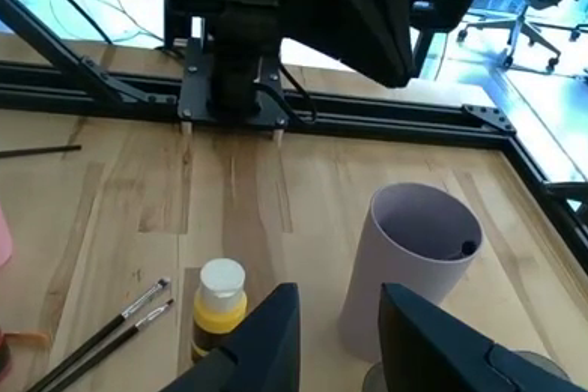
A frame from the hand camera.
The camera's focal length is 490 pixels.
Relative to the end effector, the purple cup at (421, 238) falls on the right.
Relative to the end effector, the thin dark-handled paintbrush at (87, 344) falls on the left.
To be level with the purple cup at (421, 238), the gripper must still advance nine inches.
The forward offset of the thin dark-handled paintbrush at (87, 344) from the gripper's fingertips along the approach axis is eight inches.
